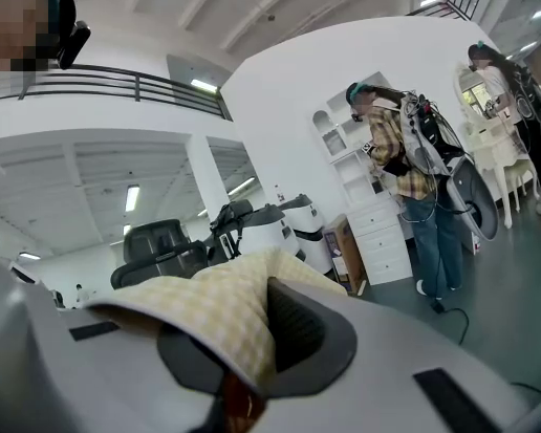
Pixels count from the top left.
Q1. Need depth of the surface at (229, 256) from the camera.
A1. ~1090 mm

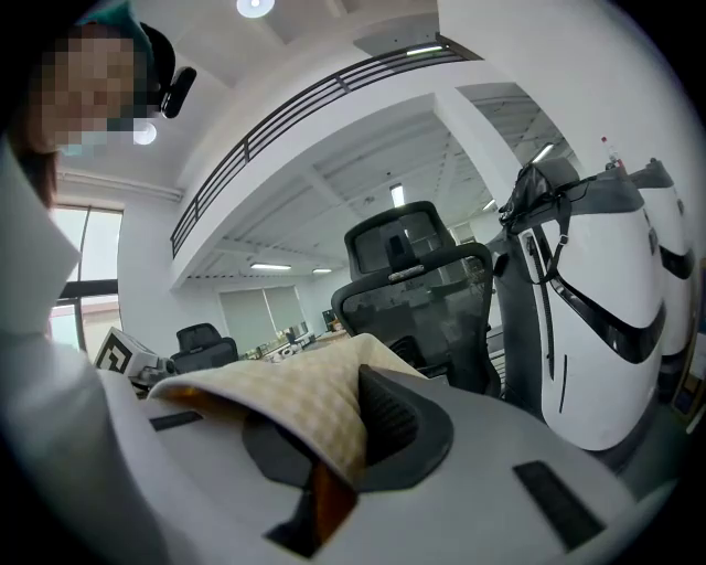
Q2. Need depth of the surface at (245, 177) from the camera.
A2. ~1455 mm

